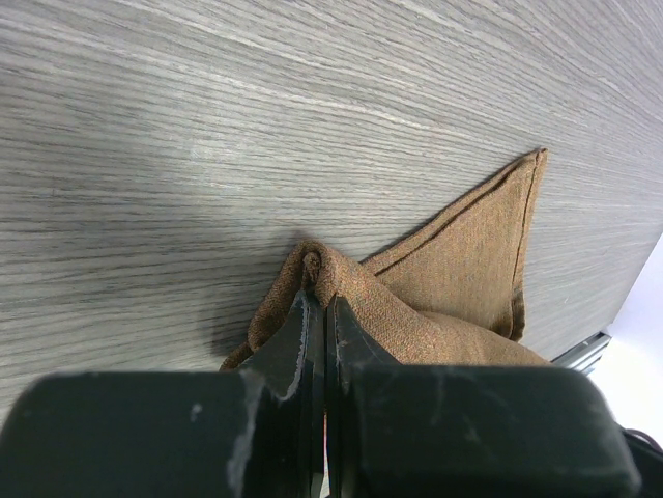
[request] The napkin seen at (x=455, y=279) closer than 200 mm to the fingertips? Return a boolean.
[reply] True
